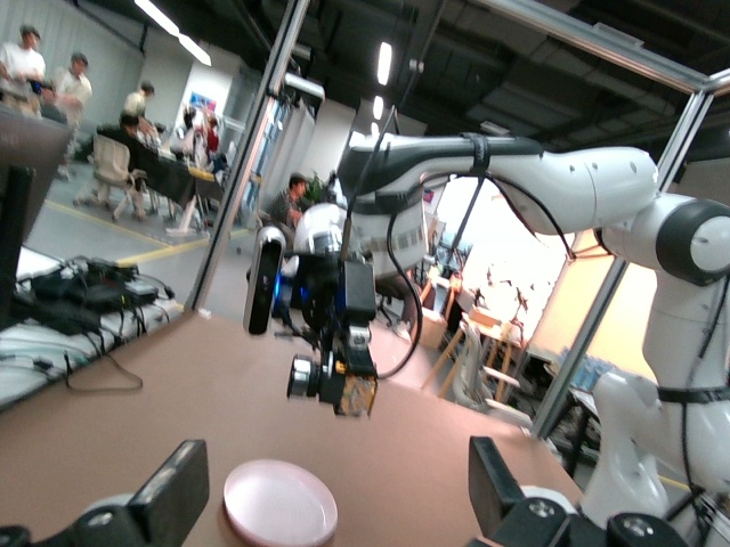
Prompt: Estimate how far from the lens point (357, 223) is. Reply in plain English.
Response: It's about 54.0 cm away.

Prompt: Could you check which is nearer to the camera, point (281, 49) or point (264, 479)? Reply in plain English.
Response: Point (264, 479), I think.

Prompt: Where along the depth axis is point (102, 451), counting from the camera? Reply in plain English.
Response: That's 68.7 cm.

